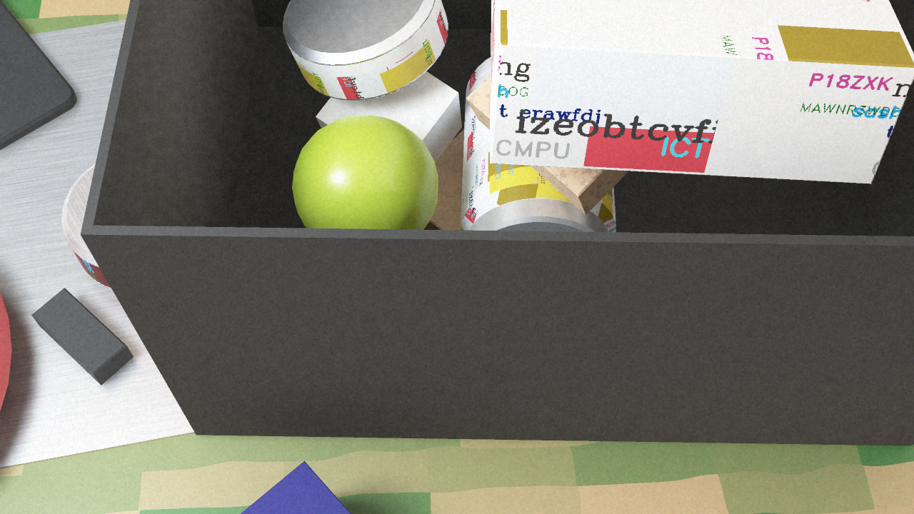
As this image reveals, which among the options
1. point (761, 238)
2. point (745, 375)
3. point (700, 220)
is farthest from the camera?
point (700, 220)

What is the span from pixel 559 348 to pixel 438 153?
0.180m

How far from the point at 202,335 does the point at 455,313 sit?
119mm

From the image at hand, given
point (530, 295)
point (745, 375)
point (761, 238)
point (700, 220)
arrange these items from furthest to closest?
point (700, 220)
point (745, 375)
point (530, 295)
point (761, 238)

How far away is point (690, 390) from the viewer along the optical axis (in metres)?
0.558

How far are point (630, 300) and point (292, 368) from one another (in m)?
0.172

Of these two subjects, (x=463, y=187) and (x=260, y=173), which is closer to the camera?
(x=463, y=187)

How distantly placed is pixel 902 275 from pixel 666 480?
8.27 inches

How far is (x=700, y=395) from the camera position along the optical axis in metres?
0.563

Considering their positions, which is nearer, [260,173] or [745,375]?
[745,375]

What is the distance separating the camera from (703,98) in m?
0.456

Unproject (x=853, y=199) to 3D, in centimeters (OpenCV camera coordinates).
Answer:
(24.8, -3.6, 69.8)

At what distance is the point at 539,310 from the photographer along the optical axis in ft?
1.589

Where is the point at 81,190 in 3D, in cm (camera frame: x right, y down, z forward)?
(-22.4, -3.9, 66.4)

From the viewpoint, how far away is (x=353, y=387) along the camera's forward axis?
1.845 ft

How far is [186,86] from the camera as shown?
0.577m

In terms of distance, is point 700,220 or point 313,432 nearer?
point 313,432

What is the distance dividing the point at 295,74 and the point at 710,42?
1.209ft

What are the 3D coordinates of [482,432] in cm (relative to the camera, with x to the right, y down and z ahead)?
(1.4, 9.7, 61.4)

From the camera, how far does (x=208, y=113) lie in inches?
24.61

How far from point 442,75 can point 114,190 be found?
0.328 m

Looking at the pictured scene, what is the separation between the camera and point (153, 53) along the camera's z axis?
515 millimetres

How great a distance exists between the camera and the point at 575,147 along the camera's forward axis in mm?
475
